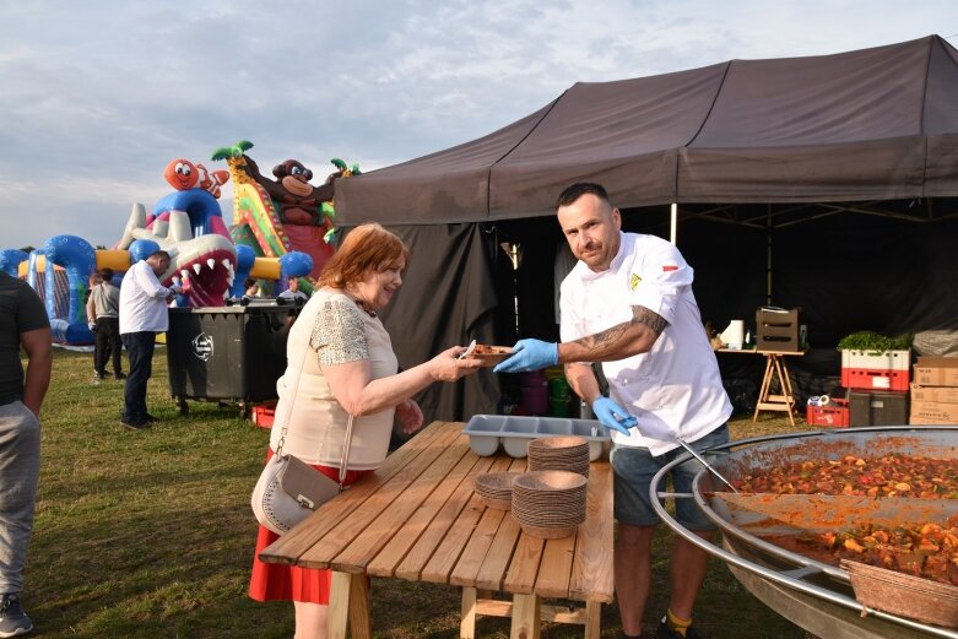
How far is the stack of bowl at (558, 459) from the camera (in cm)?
217.6
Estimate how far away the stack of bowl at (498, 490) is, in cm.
199.8
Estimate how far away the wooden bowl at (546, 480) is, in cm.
191.6
